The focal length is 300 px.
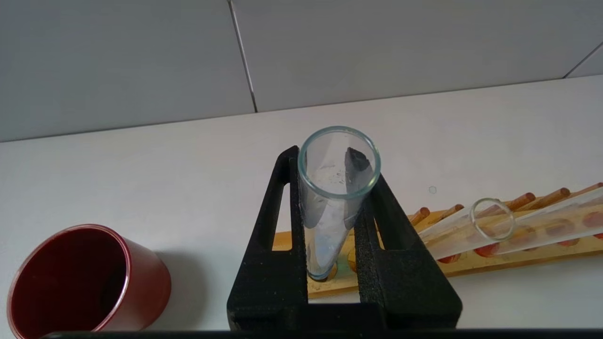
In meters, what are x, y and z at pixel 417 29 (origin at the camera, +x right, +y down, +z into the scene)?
(0.115, -0.134, 0.293)

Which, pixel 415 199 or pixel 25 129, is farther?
pixel 25 129

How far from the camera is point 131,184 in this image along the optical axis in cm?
34.6

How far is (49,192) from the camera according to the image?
34.5 cm

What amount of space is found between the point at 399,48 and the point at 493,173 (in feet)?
0.571

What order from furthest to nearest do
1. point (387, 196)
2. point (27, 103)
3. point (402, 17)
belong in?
point (27, 103) → point (402, 17) → point (387, 196)

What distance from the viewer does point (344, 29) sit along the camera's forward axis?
0.284 metres

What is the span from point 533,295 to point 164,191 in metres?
0.386

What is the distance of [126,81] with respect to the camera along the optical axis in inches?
12.18

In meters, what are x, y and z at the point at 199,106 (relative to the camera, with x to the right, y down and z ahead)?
(-0.118, -0.073, 0.360)

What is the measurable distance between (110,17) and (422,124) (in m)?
0.336

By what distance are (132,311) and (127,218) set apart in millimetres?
134

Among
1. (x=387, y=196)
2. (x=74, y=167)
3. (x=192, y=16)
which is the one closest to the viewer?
(x=387, y=196)

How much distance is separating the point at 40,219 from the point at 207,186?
0.608 feet

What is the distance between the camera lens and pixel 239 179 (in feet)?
1.131

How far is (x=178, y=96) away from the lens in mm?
341

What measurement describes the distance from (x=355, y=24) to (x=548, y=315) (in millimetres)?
318

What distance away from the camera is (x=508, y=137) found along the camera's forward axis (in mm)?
358

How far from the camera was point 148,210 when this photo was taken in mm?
331

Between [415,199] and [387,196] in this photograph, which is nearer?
[387,196]

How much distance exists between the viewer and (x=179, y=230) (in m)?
0.320

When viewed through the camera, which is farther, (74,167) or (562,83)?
(562,83)

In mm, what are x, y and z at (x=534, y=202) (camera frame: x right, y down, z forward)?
(191, 29, 243)
